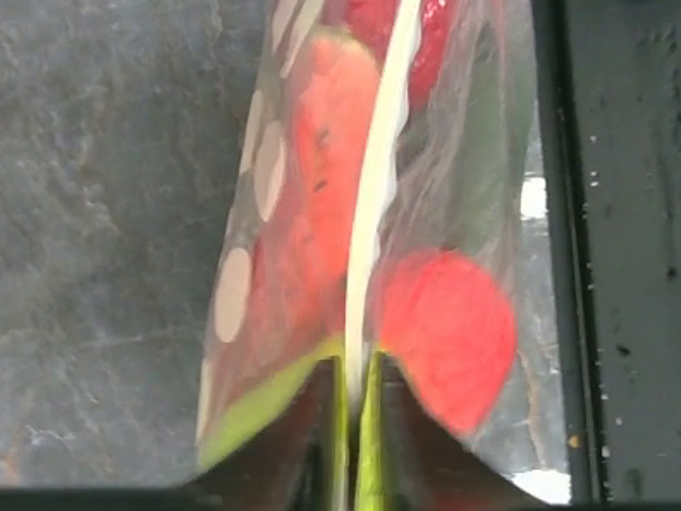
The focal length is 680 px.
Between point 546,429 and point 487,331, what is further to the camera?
point 546,429

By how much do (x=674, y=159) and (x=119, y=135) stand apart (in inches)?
12.16

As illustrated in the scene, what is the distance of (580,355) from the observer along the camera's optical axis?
0.364 m

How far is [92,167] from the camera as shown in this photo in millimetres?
372

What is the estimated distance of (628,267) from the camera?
0.368 metres

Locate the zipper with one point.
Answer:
(387, 133)

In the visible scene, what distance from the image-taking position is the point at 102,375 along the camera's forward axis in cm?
35.8

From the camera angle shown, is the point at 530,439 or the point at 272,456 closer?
the point at 272,456

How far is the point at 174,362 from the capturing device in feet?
1.180

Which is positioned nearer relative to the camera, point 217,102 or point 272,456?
point 272,456

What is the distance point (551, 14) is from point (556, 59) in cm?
2.7

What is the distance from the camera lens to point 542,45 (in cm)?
38.9

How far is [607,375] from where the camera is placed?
36.1 centimetres

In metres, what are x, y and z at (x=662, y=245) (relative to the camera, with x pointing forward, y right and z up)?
(0.369, 0.180, 0.006)

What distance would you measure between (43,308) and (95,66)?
0.136 m

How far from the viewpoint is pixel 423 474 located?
83 millimetres

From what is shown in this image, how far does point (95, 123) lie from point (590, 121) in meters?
0.275

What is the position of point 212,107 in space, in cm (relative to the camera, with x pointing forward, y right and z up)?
(37.8, -7.0, 8.1)
